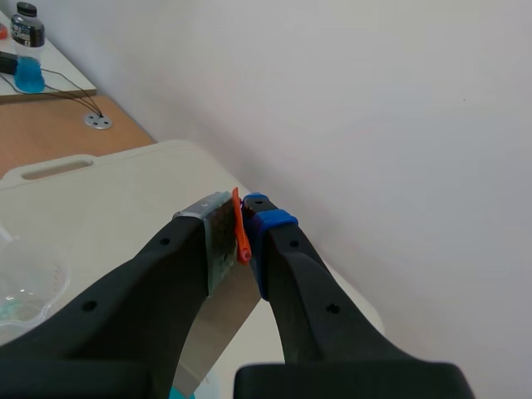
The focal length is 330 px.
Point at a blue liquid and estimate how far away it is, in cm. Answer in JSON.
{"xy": [28, 76], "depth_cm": 88.2}
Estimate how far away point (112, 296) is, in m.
0.066
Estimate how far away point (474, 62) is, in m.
0.496
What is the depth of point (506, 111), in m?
0.494
